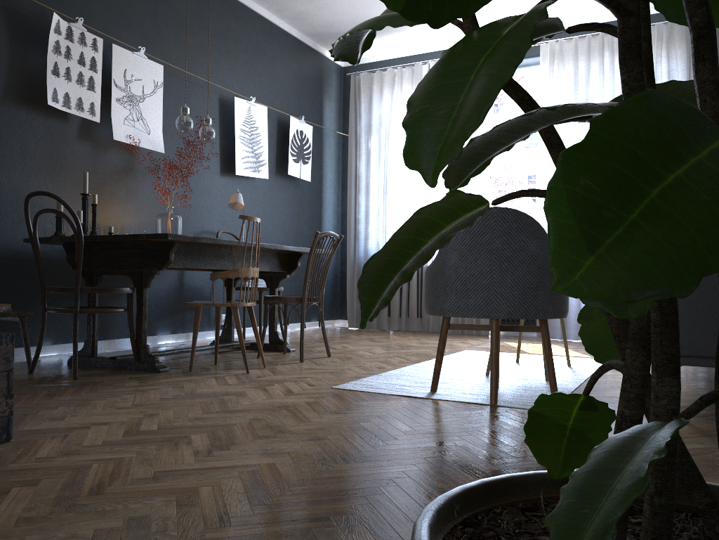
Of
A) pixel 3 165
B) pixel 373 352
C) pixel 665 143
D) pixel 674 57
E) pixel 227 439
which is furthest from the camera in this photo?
pixel 674 57

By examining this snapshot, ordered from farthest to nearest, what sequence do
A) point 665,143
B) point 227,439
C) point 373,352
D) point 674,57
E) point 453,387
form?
point 674,57
point 373,352
point 453,387
point 227,439
point 665,143

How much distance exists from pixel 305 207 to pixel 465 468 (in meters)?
5.00

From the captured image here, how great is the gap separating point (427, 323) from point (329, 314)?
1.15m

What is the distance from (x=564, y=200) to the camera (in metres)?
0.31

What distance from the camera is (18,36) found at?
3.68 m

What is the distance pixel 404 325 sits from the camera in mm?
6493

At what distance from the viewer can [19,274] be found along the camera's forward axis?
12.1 ft

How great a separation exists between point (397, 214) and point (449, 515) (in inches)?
239

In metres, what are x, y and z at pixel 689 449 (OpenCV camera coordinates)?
(1.01, 0.52, 1.90)

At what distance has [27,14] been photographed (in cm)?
372

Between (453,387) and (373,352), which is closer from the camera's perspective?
(453,387)

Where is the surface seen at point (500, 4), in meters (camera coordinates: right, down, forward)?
(1.26, -2.46, 5.56)

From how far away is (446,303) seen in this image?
2677mm

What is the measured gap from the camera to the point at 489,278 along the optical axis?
8.41ft

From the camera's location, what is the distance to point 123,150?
4.37 metres

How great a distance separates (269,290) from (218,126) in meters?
1.65

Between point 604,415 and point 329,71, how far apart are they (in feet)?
22.0

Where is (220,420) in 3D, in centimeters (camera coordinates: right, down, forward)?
(-49, 50, 219)

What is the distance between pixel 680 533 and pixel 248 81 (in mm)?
5574

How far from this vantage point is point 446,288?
2677 mm

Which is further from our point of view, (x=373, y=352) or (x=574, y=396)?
(x=373, y=352)

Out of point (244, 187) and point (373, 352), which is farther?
point (244, 187)
